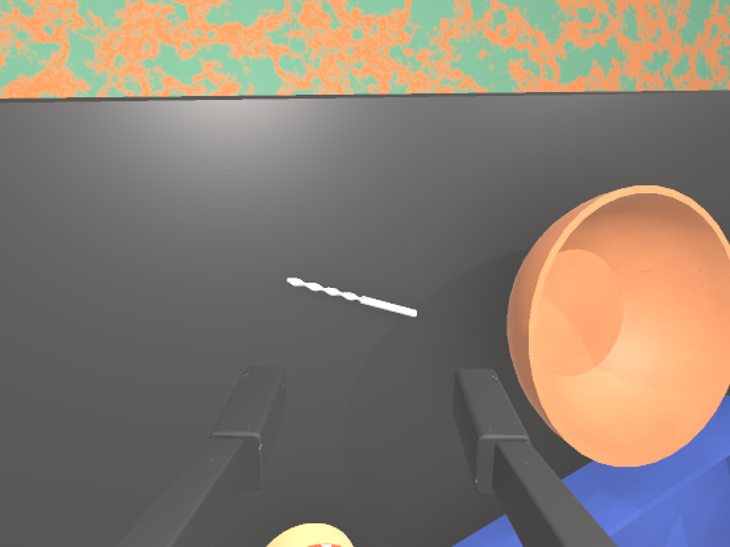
Depth estimate for the bowl near (628,324), please. (in centimeters) Digits only.

25.0

How far back from the lens is point (301,190)? (in centimeters) Digits only.

19.9

State how much farther from the camera point (482,175) is than point (259,126). (in centimeters) Digits only.

3.3

In the actual world, the bowl near (628,324) is how far from point (301,190)? (in centimeters) Digits only.

17.4

For my depth test, please say which of point (87,179) and point (725,170) is the farther object.

point (725,170)

From the camera's viewpoint, is point (471,255) closer in than point (383,12)? Reply YES or NO.

YES.

Say how far point (259,126) is from point (482,175). (in centimeters) Digits only.

9.9

